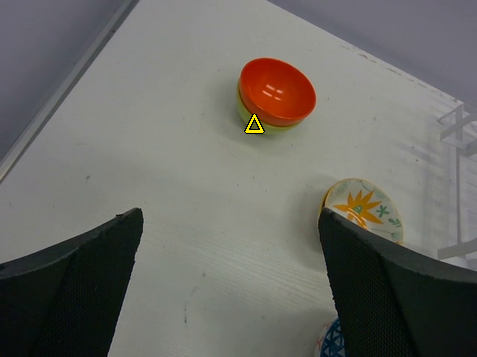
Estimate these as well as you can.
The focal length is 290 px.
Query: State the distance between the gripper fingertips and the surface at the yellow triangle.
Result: around 0.285 m
